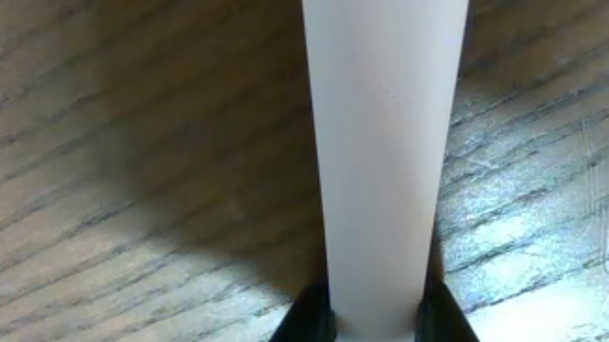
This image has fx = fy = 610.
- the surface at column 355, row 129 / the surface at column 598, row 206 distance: 3.8 centimeters
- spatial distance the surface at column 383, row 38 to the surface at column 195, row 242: 4.4 centimeters
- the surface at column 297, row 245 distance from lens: 9.5 centimeters
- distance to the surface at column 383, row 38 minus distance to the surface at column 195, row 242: -2.3 centimeters
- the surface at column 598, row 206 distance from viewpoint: 8.6 centimeters
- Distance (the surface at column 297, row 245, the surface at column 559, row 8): 5.1 centimeters
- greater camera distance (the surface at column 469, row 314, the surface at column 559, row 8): The surface at column 469, row 314
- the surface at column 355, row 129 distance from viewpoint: 8.1 centimeters
